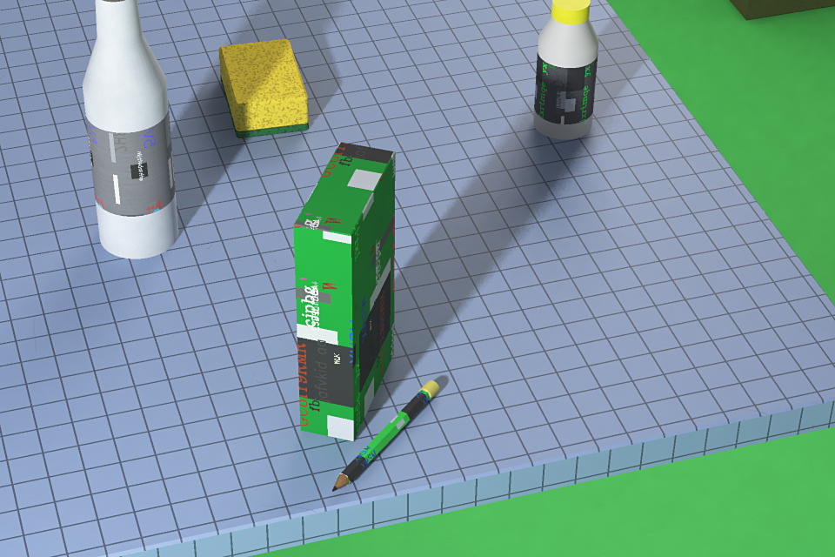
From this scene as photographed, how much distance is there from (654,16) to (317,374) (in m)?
2.022

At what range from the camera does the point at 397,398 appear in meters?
1.362

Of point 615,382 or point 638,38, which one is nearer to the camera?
point 615,382

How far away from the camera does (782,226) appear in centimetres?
277.3

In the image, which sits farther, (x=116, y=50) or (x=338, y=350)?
(x=116, y=50)

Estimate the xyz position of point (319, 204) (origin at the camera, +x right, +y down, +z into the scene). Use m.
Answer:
(-0.062, -0.046, 1.240)

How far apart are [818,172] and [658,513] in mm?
755

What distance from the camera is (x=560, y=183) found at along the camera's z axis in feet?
5.119

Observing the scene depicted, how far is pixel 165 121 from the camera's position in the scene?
1426 mm

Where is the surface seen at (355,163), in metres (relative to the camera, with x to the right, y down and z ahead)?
(-0.040, -0.075, 1.275)

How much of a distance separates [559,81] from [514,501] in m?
0.883

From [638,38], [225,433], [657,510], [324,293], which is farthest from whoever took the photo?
[638,38]

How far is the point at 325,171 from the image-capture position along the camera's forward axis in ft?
4.158

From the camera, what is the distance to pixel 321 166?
5.163 feet

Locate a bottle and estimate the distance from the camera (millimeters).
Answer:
[566,71], 1565 millimeters

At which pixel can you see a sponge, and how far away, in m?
(263, 88), 1.600 m

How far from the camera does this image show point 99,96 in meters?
1.393

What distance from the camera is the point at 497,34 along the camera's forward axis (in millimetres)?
1731

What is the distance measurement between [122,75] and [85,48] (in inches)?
13.20
